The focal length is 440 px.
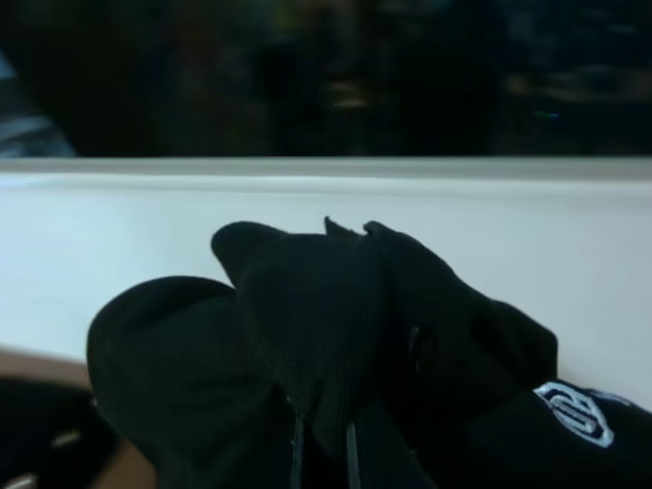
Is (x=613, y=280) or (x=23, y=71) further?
(x=23, y=71)

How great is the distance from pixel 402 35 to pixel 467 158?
14.7 cm

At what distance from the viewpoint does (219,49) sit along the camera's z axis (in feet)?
1.675

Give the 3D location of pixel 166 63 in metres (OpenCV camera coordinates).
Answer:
(-0.195, -0.221, 0.535)

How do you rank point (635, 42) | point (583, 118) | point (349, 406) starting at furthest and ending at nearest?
point (583, 118)
point (635, 42)
point (349, 406)

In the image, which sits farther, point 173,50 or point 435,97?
point 173,50

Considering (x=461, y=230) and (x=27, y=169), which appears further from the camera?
(x=27, y=169)

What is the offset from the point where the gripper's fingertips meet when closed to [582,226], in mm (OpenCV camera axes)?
(258, -53, 346)

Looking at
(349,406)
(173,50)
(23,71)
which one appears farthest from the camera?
(23,71)

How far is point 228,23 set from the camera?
49.3cm

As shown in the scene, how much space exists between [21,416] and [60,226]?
11.08 inches

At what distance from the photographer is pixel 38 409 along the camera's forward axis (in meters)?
0.642

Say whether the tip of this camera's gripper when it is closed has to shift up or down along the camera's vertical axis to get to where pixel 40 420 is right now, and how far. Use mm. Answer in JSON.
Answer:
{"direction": "down", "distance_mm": 216}

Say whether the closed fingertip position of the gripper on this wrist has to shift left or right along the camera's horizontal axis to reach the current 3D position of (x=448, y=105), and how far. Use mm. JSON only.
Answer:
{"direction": "right", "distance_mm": 131}

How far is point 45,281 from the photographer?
0.738m

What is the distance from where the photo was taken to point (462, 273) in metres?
0.506

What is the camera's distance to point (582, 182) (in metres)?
0.426

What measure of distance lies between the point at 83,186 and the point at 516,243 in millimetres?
563

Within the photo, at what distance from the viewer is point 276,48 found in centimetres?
49.1

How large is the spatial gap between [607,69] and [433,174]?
18.7cm

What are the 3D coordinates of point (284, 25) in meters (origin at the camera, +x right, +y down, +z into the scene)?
(-0.045, -0.239, 0.477)

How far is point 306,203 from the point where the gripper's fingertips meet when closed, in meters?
0.433

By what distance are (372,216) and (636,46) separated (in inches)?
11.59

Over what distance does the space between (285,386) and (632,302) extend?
0.513 meters

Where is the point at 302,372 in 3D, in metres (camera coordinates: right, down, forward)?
(-0.004, 0.022, 0.075)

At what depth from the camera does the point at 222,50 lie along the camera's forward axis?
20.10 inches

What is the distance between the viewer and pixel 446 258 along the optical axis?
1.646 ft
